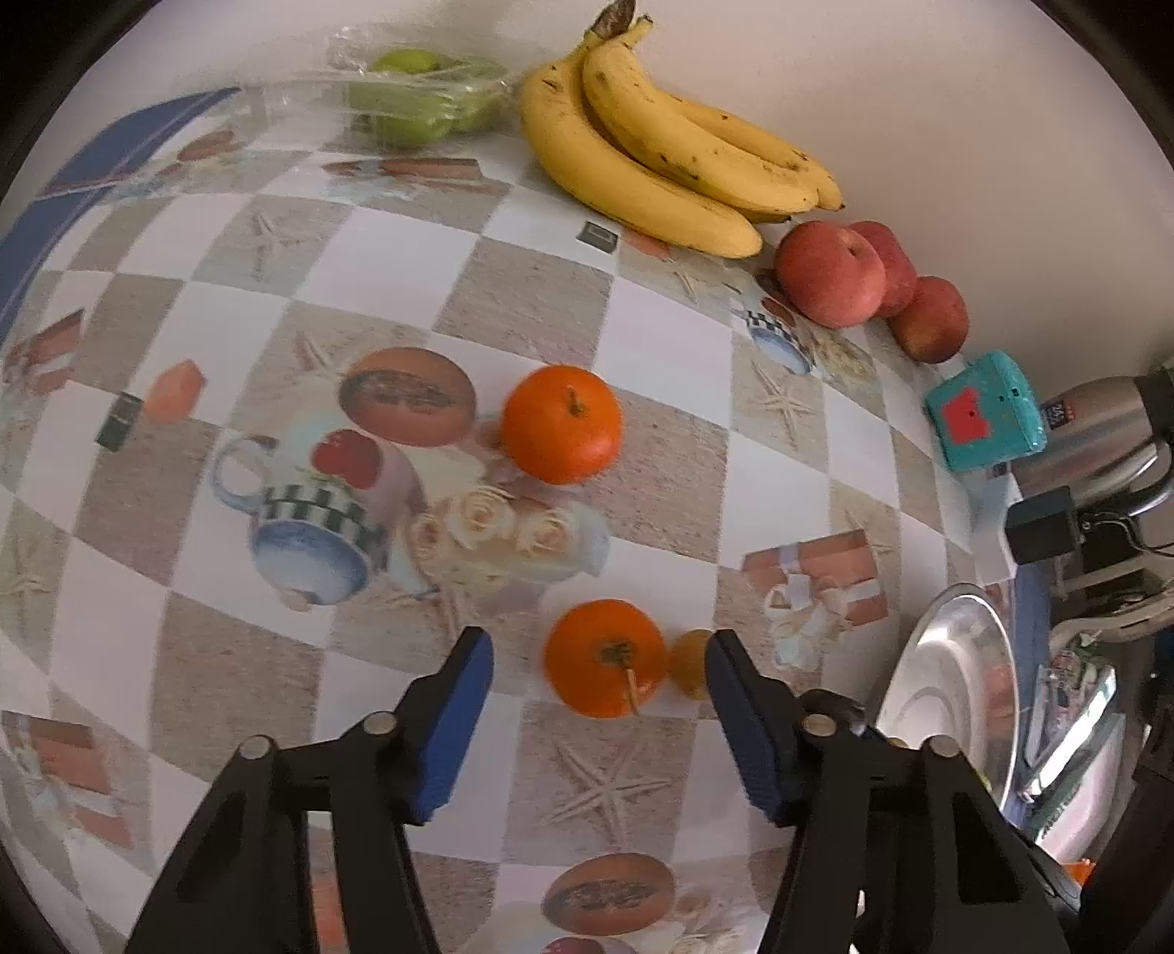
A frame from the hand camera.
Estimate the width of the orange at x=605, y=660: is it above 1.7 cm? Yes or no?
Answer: yes
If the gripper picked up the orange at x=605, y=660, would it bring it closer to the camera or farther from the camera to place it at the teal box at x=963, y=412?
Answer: farther
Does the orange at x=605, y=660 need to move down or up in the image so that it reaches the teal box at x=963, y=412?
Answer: up
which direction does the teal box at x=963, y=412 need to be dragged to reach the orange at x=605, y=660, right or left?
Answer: left
